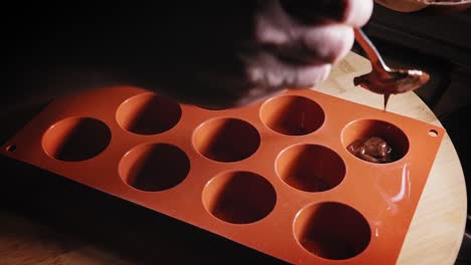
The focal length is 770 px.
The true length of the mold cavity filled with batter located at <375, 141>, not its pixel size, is 52mm.
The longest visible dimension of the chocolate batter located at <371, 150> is 33mm.
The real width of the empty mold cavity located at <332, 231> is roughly 54mm.
